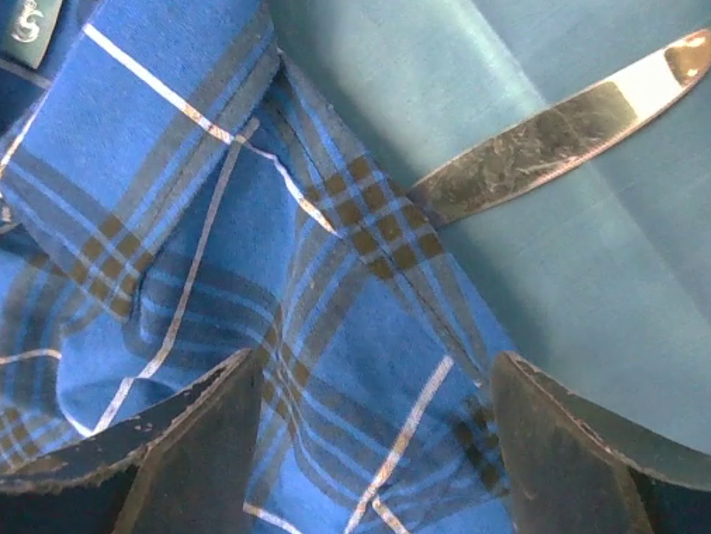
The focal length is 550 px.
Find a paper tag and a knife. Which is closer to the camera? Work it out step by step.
Paper tag: pixel (31, 25), depth ≈ 19.7 cm
Knife: pixel (568, 134), depth ≈ 17.3 cm
Compare the depths: 17.3 < 19.7
Closer: knife
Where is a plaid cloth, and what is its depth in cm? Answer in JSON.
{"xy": [190, 212], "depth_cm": 17.2}
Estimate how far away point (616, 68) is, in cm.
16.7
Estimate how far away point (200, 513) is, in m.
0.10
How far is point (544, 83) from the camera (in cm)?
17.3
